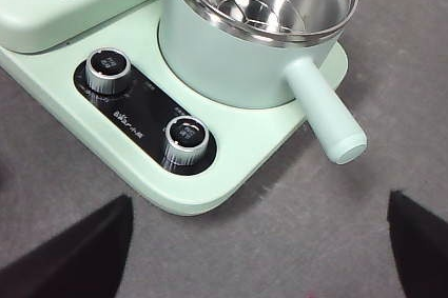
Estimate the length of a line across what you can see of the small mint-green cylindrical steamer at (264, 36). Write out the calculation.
Physical size ≈ 15.2 cm
Endpoints: (160, 43), (341, 32)
Size in the image = sqrt((341 - 160)^2 + (43 - 32)^2) = 181 px
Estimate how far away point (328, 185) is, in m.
0.447
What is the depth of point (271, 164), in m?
0.443
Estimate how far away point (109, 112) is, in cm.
36.3
